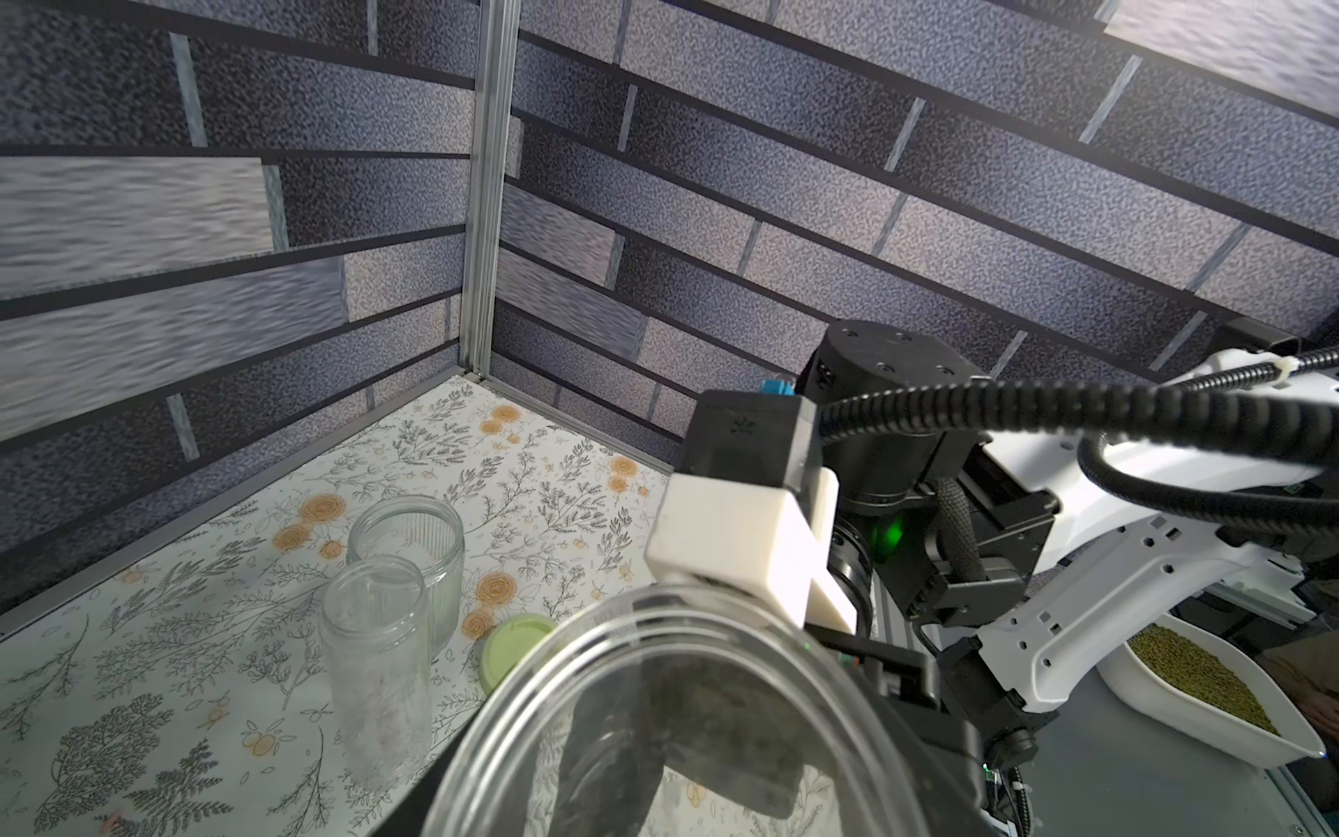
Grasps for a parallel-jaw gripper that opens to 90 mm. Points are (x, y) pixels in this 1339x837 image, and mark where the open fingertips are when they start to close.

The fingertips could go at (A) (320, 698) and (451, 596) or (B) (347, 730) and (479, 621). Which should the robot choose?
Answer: A

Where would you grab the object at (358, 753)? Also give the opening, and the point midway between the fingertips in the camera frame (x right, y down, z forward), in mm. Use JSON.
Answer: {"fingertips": [[296, 646], [446, 610]], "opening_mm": 76, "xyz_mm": [-179, 119, 281]}

